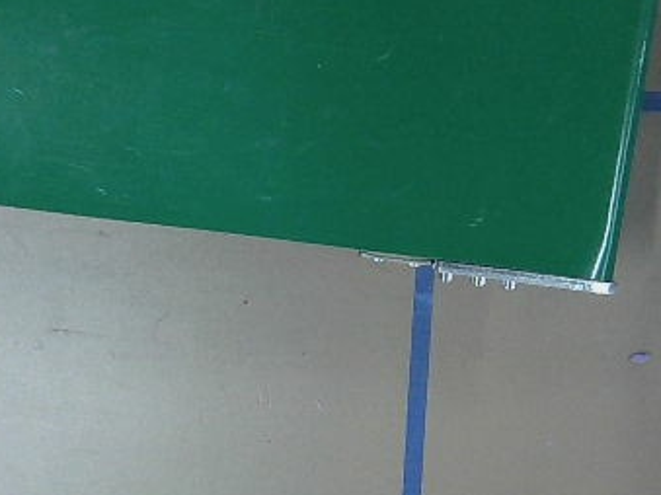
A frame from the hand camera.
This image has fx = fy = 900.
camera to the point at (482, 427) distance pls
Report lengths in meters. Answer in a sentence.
From the viewpoint of this photo, the point at (482, 427) is 0.479 m away.

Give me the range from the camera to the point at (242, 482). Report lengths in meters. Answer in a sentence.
The point at (242, 482) is at a depth of 0.485 m.

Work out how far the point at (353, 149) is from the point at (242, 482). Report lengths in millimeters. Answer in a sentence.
The 3D distance between the point at (353, 149) and the point at (242, 482) comes to 201 mm.

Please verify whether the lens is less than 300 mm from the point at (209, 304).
no

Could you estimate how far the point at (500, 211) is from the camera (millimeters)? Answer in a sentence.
In this image, the depth of the point at (500, 211) is roughly 394 mm.

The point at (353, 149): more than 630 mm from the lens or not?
no

